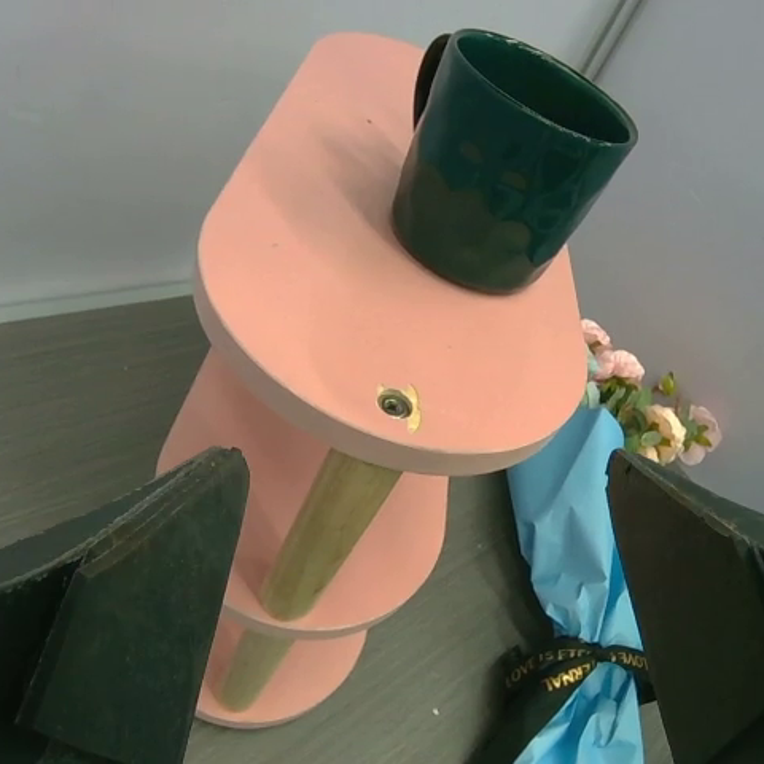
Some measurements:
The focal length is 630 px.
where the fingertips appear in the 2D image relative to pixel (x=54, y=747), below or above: above
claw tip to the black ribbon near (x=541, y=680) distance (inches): 16.8
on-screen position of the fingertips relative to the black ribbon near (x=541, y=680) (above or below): above
